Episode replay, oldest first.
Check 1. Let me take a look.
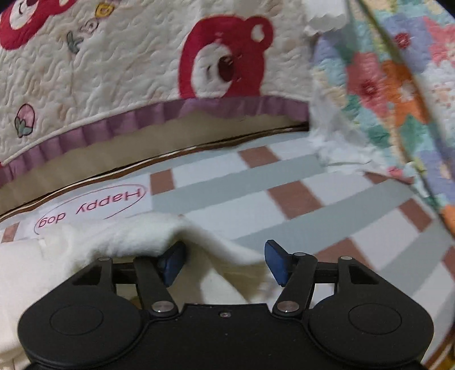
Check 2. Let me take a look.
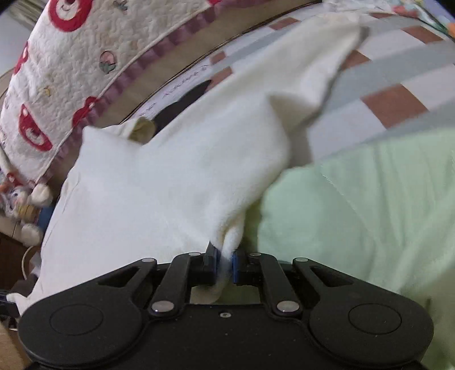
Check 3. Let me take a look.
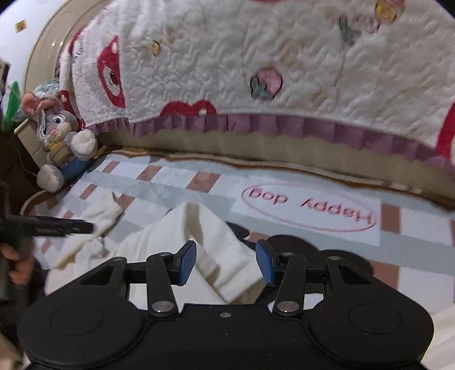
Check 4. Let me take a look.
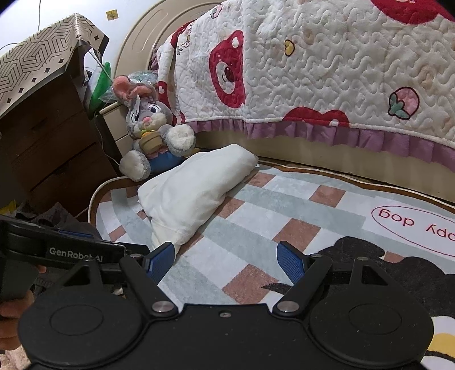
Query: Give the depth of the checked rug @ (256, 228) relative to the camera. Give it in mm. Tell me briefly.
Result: Close to 448 millimeters.
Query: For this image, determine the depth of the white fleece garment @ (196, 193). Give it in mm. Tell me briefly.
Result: 489 millimeters or so.
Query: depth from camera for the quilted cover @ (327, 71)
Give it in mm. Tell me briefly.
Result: 366 millimeters from the camera.
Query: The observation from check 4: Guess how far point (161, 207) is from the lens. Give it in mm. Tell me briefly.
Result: I'd say 504 millimeters.
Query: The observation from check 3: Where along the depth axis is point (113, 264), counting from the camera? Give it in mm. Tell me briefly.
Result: About 80 millimeters from the camera.
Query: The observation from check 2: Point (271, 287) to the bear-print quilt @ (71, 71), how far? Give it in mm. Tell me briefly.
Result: 771 millimeters or so.
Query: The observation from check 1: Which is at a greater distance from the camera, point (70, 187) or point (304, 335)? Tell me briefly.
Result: Point (70, 187) is further.
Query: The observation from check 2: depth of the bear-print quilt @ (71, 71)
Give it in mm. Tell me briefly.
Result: I'd say 435 millimeters.
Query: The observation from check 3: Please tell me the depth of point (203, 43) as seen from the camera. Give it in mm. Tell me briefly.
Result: Roughly 337 millimeters.
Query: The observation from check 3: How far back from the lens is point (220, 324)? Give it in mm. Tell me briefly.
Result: I'd estimate 50 millimeters.
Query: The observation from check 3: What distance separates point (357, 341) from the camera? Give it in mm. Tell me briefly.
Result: Roughly 37 millimeters from the viewpoint.
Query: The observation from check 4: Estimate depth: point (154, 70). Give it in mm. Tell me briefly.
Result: Around 853 millimeters.
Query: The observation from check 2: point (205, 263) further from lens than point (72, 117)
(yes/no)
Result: no
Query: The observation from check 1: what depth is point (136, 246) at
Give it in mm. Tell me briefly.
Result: 91 millimeters or so.
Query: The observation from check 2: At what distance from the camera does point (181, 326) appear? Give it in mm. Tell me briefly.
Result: It's roughly 48 millimeters from the lens.
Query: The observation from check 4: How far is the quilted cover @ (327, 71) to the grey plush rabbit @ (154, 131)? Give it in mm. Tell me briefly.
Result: Looks like 643 millimeters.
